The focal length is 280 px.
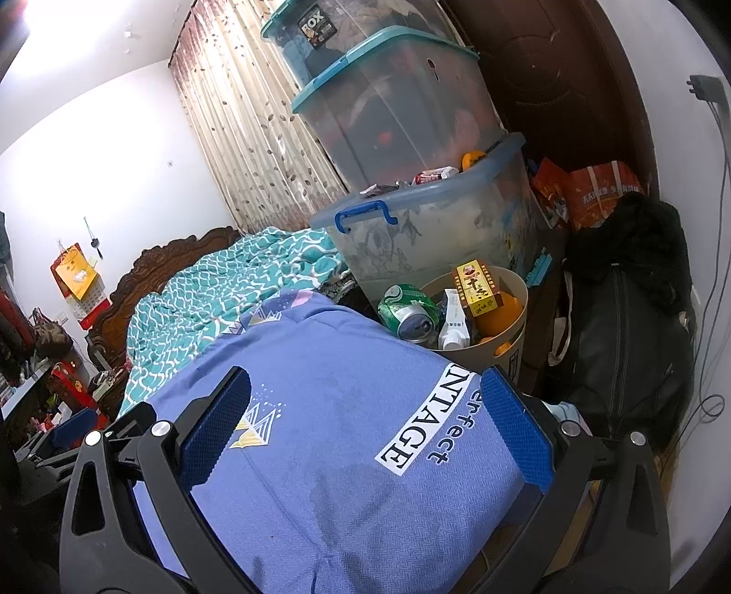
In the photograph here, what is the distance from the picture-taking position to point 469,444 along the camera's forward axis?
0.211 m

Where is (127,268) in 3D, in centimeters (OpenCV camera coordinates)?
(-205.3, -21.1, 178.0)

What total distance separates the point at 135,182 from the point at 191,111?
86.3cm

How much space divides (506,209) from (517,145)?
0.768ft

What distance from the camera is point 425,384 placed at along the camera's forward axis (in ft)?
0.985

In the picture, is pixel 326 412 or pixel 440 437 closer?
pixel 440 437

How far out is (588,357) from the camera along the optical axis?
435 mm

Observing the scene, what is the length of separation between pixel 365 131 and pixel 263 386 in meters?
0.536

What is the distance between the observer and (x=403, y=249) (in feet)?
1.883

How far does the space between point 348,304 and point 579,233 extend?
2.676 feet

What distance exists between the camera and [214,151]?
2038mm

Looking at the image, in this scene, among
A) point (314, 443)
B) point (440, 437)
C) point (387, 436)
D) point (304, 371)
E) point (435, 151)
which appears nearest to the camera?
point (440, 437)

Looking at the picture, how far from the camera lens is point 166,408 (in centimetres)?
51.8

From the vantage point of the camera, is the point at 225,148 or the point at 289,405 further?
the point at 225,148

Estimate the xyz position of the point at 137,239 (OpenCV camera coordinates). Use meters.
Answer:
(-1.994, -0.470, 1.830)

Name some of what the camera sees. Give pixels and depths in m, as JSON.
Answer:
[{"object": "crushed green can", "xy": [408, 310], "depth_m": 0.374}, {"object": "white tube", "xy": [455, 326], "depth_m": 0.385}, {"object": "blue bedsheet", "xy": [320, 434], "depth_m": 0.297}, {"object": "beige waste bin", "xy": [516, 337], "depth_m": 0.364}, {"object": "yellow box", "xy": [477, 288], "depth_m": 0.385}]

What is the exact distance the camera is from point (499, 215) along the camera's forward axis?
499 mm

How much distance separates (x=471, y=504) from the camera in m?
0.162
